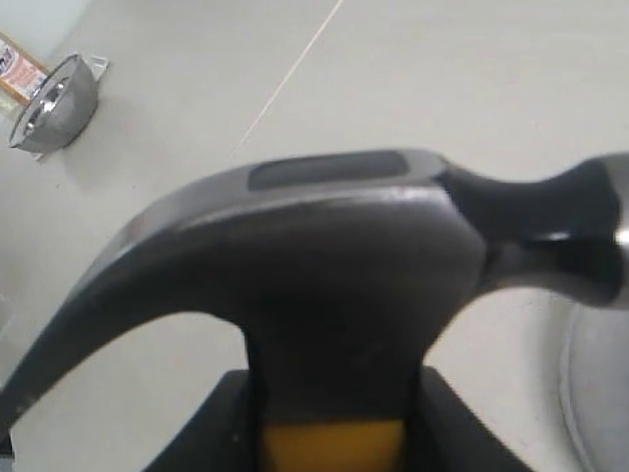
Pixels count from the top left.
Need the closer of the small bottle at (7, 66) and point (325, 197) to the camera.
I'd say point (325, 197).
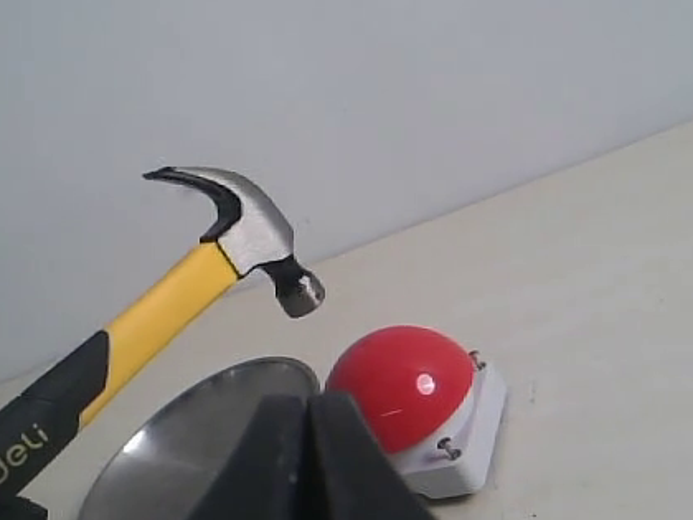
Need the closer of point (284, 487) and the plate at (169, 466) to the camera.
I'd say point (284, 487).
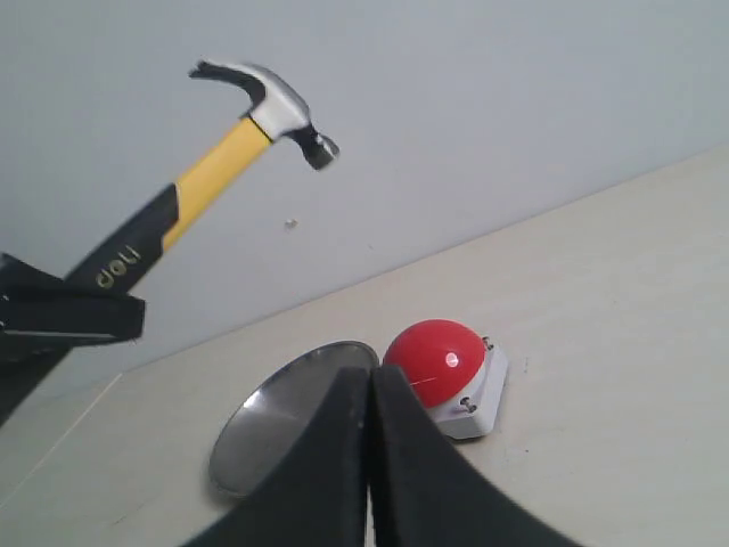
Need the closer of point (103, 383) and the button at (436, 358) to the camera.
I'd say the button at (436, 358).
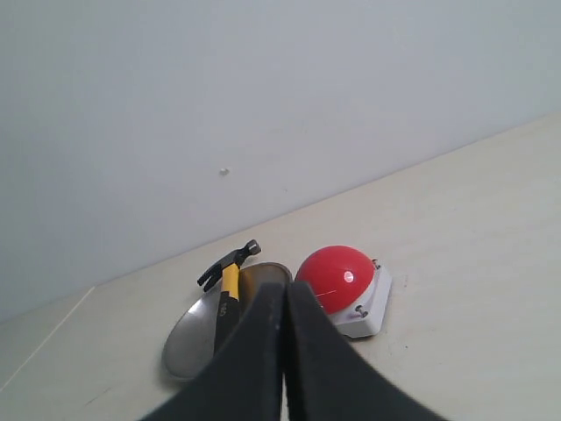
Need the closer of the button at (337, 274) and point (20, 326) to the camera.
I'd say the button at (337, 274).
